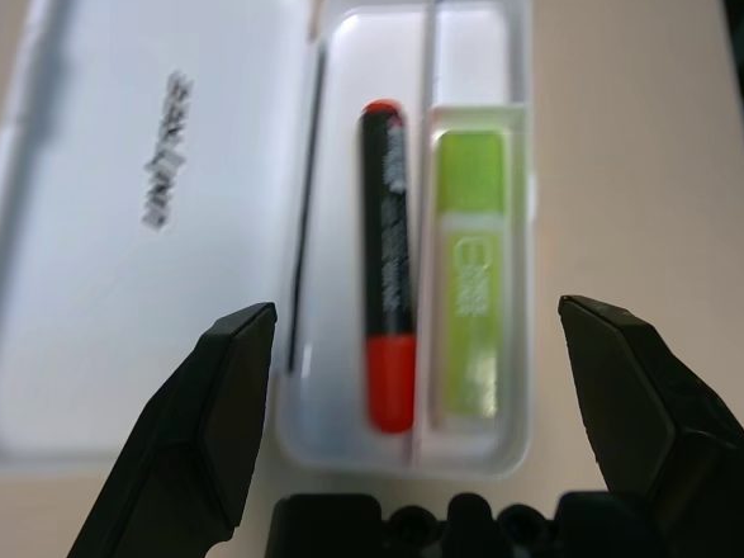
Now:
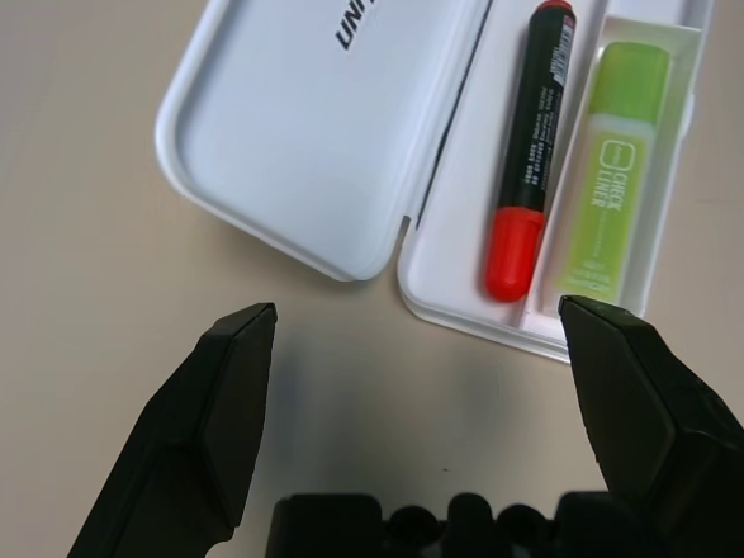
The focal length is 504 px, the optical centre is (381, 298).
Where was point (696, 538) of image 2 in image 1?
on the gripper
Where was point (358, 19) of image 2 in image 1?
[168, 190]
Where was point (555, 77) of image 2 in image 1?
[393, 187]
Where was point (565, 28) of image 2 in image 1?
[391, 132]
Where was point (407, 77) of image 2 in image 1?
[243, 224]
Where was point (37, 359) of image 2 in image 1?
out of view
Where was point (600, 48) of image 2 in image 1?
[435, 139]
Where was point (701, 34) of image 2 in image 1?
[527, 108]
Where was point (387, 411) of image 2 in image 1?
out of view
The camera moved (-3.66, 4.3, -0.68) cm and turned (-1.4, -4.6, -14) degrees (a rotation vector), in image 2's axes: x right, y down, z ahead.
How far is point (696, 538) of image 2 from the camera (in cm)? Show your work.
In image 1: it moves with the camera, so can't triangulate
Estimated depth ≈ 7.5 cm
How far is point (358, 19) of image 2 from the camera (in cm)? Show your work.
In image 1: (168, 190)
Lens distortion: small
With the camera's turn undone = (168, 190) rotated by (1.4, 4.6, 14) degrees = (245, 138)
Disparity in y = 138 − 19 = 119 px
Pixels from centre = 138 − 298 = -160 px
Depth = (focal length × move down − pixels from centre × move ahead) / disparity = (504 × 4.3 − (-160) × (-0.68)) / 119 = (2167.2 − 108.8) / 119 = 2058.4 / 119 = 17.3 cm
